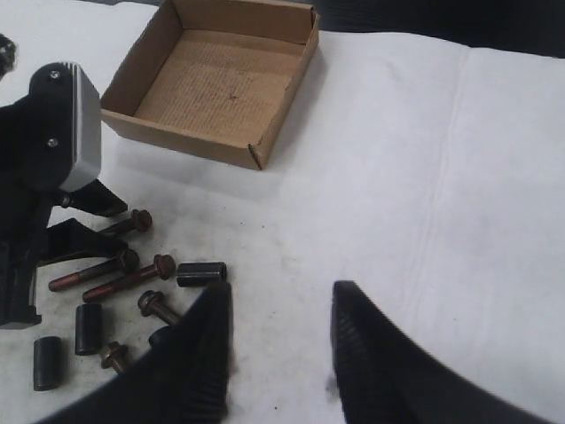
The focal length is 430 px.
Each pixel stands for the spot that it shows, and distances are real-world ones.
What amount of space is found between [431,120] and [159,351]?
325 mm

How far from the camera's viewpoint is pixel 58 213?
0.383 meters

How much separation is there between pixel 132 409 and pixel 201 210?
301mm

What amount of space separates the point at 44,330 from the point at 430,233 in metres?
0.300

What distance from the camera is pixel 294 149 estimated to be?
0.368 meters

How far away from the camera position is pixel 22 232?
227 millimetres

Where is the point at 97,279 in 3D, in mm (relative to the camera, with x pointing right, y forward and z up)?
(-148, 352, -54)

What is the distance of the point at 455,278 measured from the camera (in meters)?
0.300

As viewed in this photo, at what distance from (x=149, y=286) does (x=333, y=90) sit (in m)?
0.227

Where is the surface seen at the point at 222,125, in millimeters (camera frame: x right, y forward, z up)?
(-55, 391, 79)

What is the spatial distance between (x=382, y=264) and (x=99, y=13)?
1.403ft

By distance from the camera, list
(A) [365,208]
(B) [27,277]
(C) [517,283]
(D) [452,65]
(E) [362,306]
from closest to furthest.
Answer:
1. (E) [362,306]
2. (B) [27,277]
3. (C) [517,283]
4. (A) [365,208]
5. (D) [452,65]

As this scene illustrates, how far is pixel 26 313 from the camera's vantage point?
22.7cm

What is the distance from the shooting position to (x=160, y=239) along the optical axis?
355 mm

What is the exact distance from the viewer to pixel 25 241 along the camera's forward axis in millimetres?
227

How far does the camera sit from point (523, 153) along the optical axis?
0.328 meters

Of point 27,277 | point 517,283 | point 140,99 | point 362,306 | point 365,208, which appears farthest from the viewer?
point 140,99

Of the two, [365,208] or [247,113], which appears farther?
[247,113]

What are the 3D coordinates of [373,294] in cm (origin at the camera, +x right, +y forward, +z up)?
(6.3, 30.6, -5.7)

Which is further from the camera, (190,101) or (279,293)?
(190,101)

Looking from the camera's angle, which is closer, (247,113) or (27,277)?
(27,277)

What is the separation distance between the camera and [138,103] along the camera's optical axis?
41.8 centimetres

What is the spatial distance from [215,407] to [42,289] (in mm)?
315
